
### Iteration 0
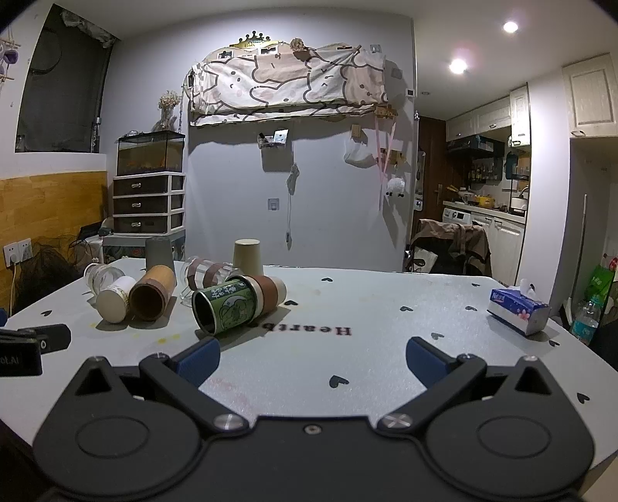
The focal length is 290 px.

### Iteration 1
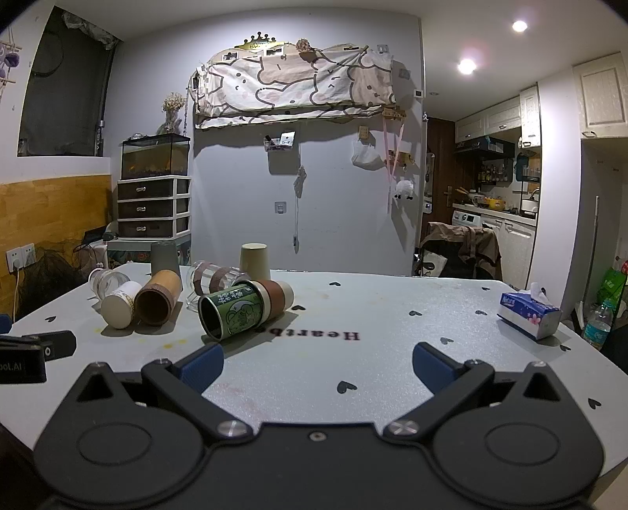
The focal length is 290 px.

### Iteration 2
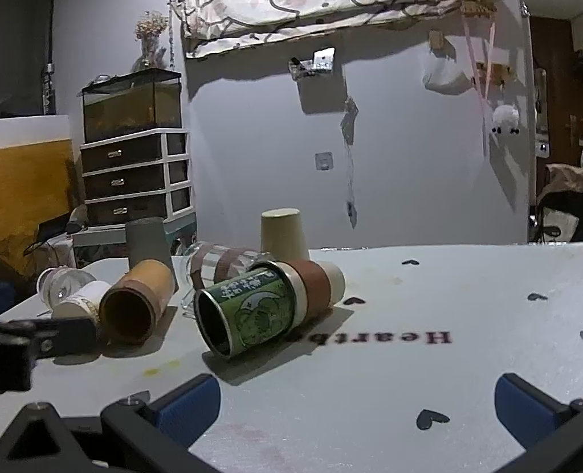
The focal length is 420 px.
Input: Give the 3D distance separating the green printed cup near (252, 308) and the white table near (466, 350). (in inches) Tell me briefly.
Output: Just about 8 inches.
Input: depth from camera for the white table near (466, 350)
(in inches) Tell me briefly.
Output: 15 inches or so.
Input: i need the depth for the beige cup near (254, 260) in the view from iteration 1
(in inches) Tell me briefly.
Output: Close to 24 inches.
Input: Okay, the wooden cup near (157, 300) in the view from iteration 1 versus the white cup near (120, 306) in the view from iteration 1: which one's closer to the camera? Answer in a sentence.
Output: The white cup is closer to the camera.
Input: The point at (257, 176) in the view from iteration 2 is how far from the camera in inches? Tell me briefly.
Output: Somewhere near 57 inches.
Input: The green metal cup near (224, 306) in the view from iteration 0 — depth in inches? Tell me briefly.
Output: Somewhere near 16 inches.
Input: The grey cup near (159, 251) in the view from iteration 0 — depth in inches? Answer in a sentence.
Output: The depth is 23 inches.
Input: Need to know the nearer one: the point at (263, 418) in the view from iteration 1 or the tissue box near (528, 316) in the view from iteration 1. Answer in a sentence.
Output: That would be the point at (263, 418) in the view from iteration 1.
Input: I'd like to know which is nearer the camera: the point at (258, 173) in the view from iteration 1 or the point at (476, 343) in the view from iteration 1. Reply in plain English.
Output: Looks like the point at (476, 343) in the view from iteration 1.
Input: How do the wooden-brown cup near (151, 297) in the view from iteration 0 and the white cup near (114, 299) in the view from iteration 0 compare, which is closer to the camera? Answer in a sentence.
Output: The white cup is nearer the lens.
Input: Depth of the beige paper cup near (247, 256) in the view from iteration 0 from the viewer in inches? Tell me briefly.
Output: Looks like 24 inches.
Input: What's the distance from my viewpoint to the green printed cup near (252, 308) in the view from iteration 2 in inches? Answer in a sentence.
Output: I'd say 16 inches.
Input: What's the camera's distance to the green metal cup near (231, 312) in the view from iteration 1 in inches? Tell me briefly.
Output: 17 inches, roughly.
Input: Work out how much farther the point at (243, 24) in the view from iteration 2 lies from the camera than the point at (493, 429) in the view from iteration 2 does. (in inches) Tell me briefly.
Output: About 40 inches.
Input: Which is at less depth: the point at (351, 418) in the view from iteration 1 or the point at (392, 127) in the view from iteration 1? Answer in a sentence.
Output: That's the point at (351, 418) in the view from iteration 1.
